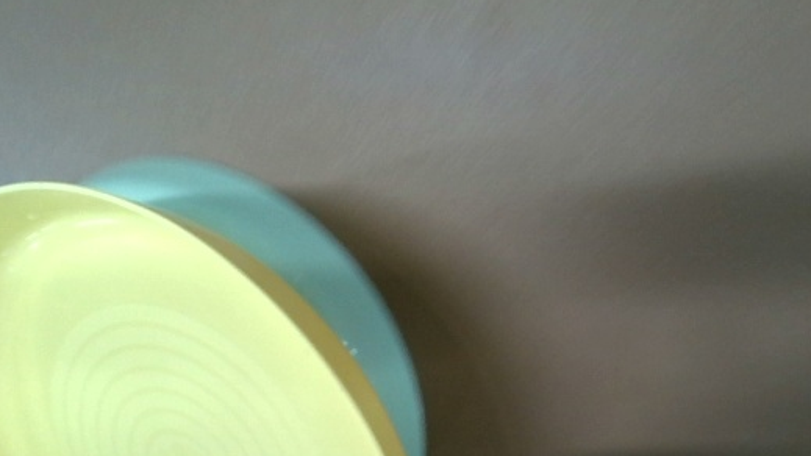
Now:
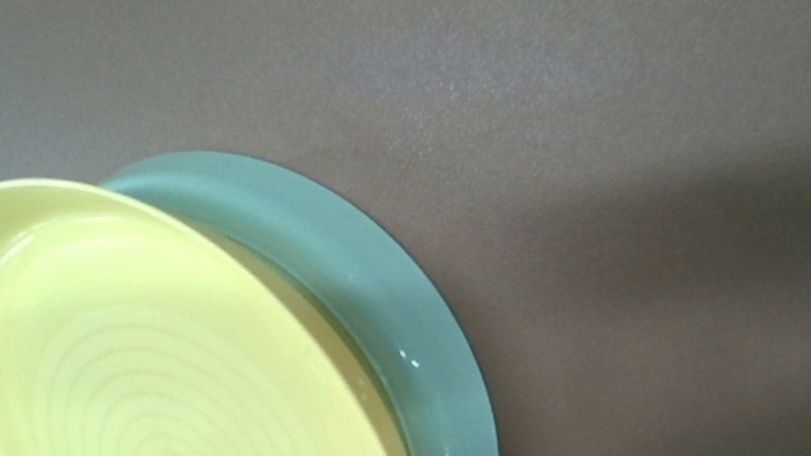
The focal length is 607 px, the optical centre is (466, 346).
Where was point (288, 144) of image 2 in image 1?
[256, 151]
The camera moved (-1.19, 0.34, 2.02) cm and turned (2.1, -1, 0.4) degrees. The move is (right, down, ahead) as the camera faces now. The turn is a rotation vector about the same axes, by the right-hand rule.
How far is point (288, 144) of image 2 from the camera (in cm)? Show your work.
In image 1: (256, 151)
Lens distortion: small
Corrected for the turn = (256, 151) rotated by (-2.1, 1, -0.4) degrees = (269, 178)
Parallax in y = 178 - 144 = 34 px
Pixels from centre = 178 - 346 = -168 px
Depth = (focal length * move down - pixels from centre * move ahead) / parallax = (607 * 0.34 - (-168) * 2.02) / 34 = (206.38 - (-339.36)) / 34 = 545.74 / 34 = 16.1 cm
